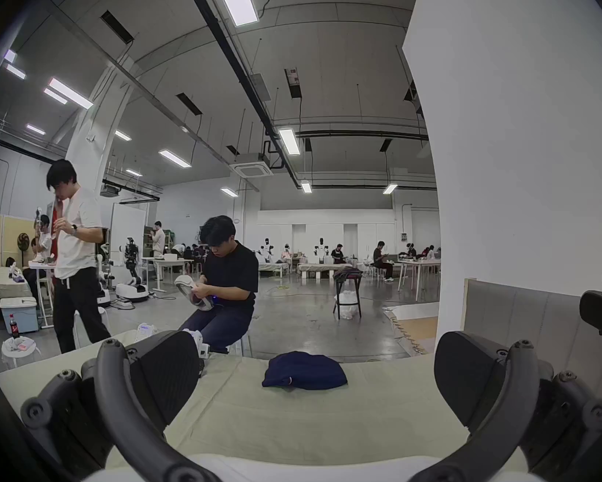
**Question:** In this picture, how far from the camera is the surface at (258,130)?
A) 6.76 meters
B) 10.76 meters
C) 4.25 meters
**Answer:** A) 6.76 meters

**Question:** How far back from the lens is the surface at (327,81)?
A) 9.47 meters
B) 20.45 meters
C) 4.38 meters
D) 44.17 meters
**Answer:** C) 4.38 meters

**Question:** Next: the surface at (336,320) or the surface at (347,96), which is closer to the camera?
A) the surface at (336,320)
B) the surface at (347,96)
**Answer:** A) the surface at (336,320)

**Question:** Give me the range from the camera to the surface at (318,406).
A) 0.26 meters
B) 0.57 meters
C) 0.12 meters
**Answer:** B) 0.57 meters

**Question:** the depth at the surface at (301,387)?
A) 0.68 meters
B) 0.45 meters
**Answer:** A) 0.68 meters

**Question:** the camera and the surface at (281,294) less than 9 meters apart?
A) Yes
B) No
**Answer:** A) Yes

